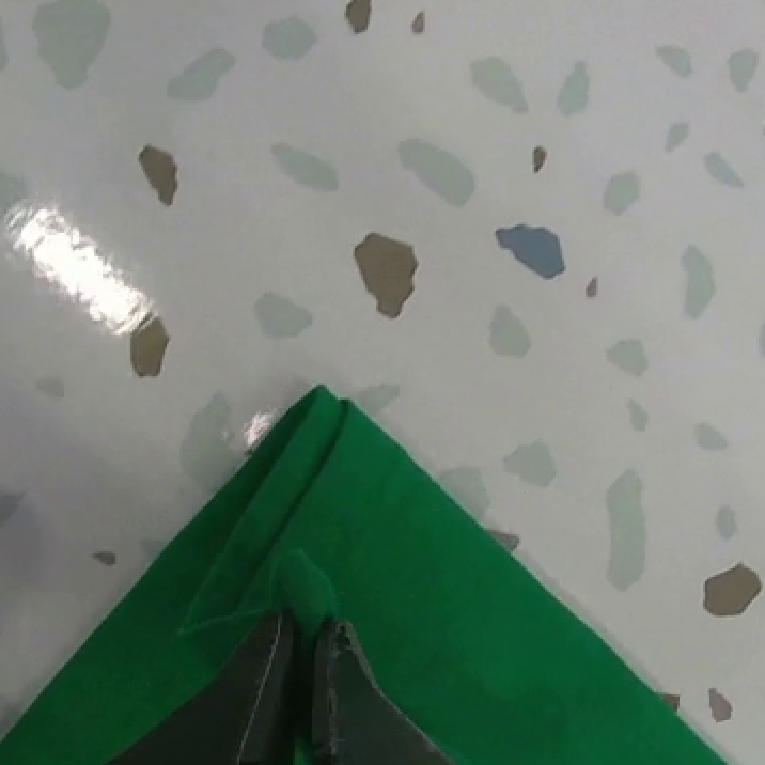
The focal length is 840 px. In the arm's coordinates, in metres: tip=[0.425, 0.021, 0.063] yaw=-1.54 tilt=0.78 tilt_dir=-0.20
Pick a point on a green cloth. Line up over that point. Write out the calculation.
Green cloth: at (330, 524)
Going straight down, the gripper lands at: (268, 586)
Offset right in the image ~ 0.015 m
Offset up in the image ~ 0.014 m
Image right, in the arm's axes = (cos(yaw), sin(yaw)) = (cos(-1.54), sin(-1.54)) = (0.031, -1.000)
Image up, in the arm's axes = (-sin(yaw), cos(yaw)) = (1.000, 0.031)
Move = offset right * image right + offset up * image up = 0.015 * (0.031, -1.000) + 0.014 * (1.000, 0.031) = (0.014, -0.015) m
New position = tip + move = (0.425, 0.021) + (0.014, -0.015) = (0.439, 0.006) m
Distance to move = sqrt(0.014**2 + (-0.015)**2) = 0.021 m
Already lined up (within 0.02 m)? 0.021 >= 0.02, so no
